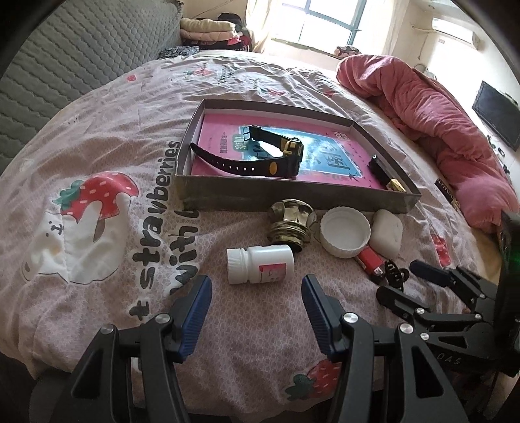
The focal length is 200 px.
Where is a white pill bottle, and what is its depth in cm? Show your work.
Pixel: (260, 264)
Opposite edges: (227, 267), (294, 262)
Size in the image = sqrt((294 - 227)^2 + (267 - 262)^2) = 67 px
True size ≈ 4.6 cm
Depth = focal length * true size / size in the image = 200 * 4.6 / 67 = 13.7 cm
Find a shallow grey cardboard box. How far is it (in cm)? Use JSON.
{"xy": [292, 194], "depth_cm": 17.6}
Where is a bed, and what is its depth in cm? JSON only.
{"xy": [97, 137], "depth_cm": 19.8}
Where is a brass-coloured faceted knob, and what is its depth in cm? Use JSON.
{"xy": [291, 225], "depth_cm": 15.7}
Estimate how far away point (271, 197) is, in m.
0.177
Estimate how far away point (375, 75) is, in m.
0.572
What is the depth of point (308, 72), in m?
0.672
